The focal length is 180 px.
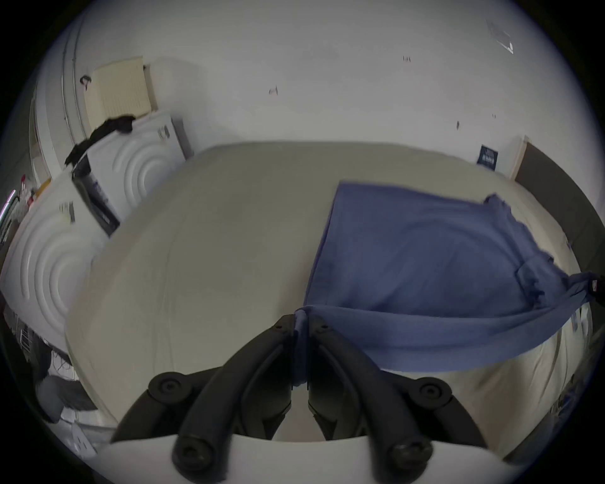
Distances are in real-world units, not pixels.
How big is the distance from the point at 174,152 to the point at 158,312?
0.972 meters

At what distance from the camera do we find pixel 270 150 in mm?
669

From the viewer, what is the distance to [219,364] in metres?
0.177

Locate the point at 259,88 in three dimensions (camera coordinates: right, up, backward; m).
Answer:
(-0.218, 0.772, -0.655)

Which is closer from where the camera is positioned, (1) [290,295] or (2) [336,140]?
(1) [290,295]

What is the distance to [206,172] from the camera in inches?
22.67

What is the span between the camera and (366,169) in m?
0.492

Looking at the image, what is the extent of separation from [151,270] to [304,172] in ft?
1.527

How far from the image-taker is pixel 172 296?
0.245m

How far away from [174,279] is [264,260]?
177 mm

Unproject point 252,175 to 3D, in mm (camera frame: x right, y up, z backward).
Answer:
(-154, 204, -505)

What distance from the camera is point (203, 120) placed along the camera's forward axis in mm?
791

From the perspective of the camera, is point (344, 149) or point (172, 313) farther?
point (344, 149)

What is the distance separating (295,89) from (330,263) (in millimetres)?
863

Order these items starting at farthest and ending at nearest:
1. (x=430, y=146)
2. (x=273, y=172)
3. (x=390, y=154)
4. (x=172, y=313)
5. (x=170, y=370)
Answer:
(x=430, y=146), (x=390, y=154), (x=273, y=172), (x=172, y=313), (x=170, y=370)

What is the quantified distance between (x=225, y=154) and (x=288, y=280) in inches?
28.30

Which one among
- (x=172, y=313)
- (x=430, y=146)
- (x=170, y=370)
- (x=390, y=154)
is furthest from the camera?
(x=430, y=146)

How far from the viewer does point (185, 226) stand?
368 mm

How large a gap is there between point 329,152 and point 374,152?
0.581ft

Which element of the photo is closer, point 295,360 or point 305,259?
point 295,360

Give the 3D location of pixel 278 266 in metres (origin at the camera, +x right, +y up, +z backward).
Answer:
(-0.038, -0.038, -0.276)

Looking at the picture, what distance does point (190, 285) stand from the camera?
259 mm

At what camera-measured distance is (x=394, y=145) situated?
69.2 cm
